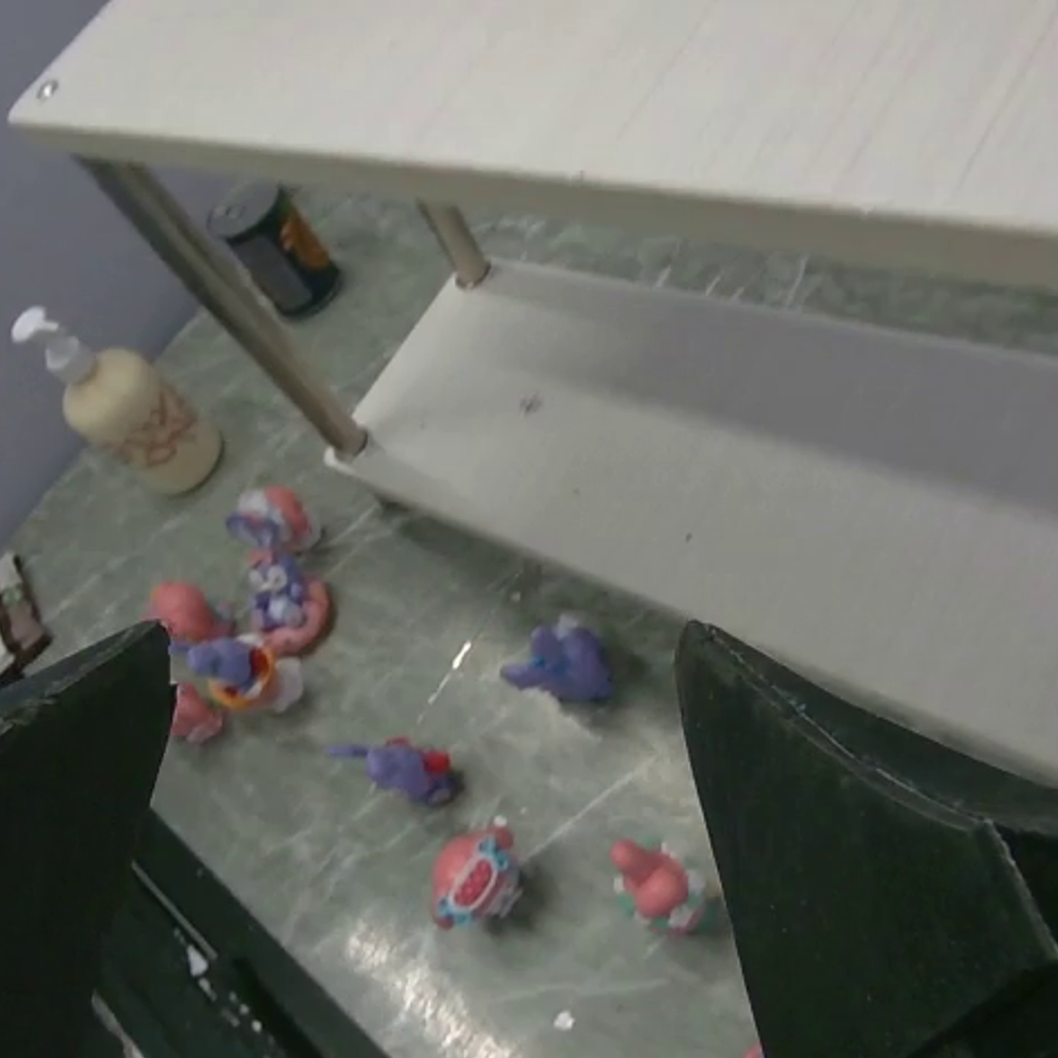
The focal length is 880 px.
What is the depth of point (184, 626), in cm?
62.3
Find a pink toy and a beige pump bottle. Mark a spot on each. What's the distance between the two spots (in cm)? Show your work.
Pink toy: at (474, 873), depth ≈ 44.1 cm
Beige pump bottle: at (119, 404), depth ≈ 68.0 cm
Offset across the image ≈ 38.1 cm
Depth offset = 68.0 − 44.1 = 23.9 cm
Straight-line distance = √(offset across the image² + depth offset²) = √(38.1² + 23.9²) = 45.0 cm
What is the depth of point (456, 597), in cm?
59.4
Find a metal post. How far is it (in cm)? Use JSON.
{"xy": [205, 270], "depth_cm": 47.2}
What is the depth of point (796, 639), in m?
0.420
